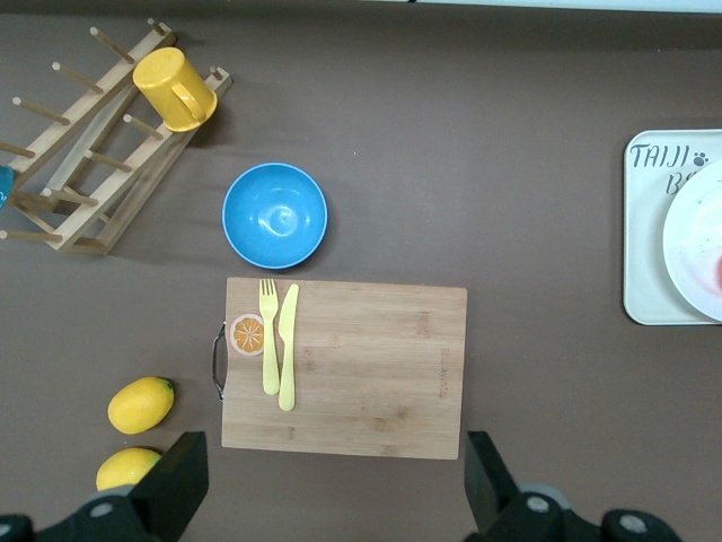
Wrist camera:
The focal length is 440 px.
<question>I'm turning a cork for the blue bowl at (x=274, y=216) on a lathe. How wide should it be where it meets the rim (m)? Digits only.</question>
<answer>0.121</answer>
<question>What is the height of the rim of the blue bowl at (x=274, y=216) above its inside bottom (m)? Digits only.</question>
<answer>0.036</answer>
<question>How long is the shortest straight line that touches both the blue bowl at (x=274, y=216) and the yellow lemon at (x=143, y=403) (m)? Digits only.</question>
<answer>0.196</answer>
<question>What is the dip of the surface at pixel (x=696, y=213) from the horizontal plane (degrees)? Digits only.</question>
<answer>0</answer>
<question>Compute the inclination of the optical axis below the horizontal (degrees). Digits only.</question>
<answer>88</answer>
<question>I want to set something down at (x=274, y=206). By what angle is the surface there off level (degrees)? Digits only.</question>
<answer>13</answer>
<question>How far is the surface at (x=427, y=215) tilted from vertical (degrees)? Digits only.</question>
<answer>90</answer>
